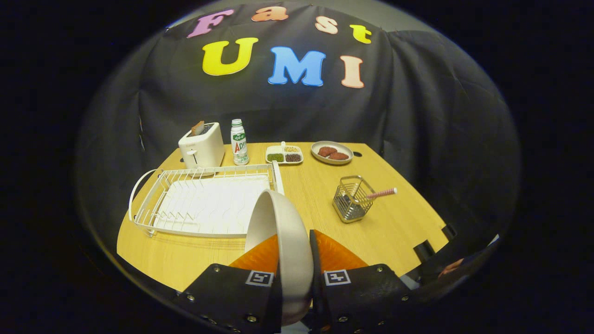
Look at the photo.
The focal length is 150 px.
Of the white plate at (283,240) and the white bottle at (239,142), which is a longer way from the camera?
The white bottle is the farther one.

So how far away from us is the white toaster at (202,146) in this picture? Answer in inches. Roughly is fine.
Estimated at 16in.

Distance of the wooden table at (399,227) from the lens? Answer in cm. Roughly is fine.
The wooden table at (399,227) sits about 31cm away.

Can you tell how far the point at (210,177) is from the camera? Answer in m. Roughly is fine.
That's 0.46m.

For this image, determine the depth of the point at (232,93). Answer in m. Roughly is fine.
Looks like 0.67m.

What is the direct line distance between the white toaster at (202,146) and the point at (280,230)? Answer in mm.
They're about 445mm apart.

